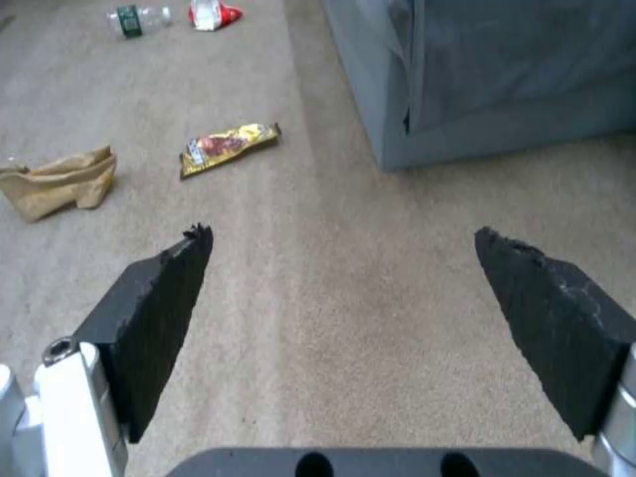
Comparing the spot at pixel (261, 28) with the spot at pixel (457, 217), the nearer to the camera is the spot at pixel (457, 217).
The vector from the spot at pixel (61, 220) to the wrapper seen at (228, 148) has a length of 31.1 cm.
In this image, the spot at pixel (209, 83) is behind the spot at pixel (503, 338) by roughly 39.9 cm.
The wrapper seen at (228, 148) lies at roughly 64.1 cm from the camera.
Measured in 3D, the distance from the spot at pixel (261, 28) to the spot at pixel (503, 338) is 90.9 cm.
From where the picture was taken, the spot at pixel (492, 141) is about 57.6 cm away.
